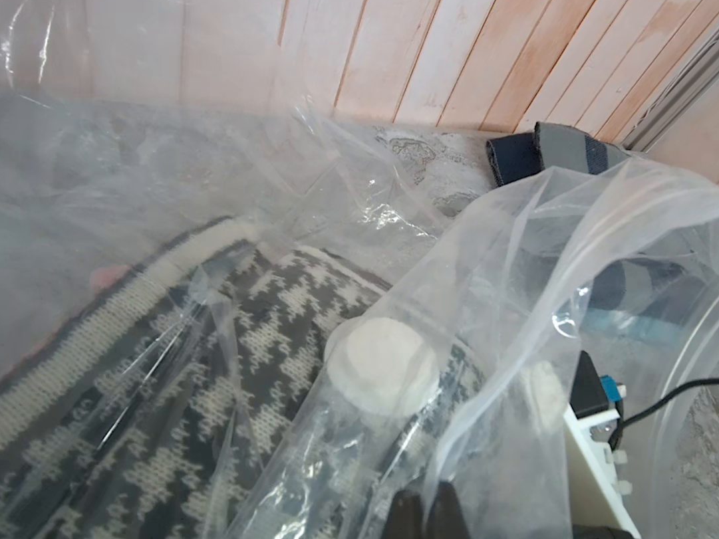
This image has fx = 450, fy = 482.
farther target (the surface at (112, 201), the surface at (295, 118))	surface at (295, 118)
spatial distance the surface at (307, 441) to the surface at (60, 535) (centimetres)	9.4
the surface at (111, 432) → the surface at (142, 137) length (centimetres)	22.7
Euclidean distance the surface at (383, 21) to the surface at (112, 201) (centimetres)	26.6
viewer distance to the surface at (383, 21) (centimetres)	40.8
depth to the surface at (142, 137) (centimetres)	36.1
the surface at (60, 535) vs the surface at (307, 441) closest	surface at (60, 535)
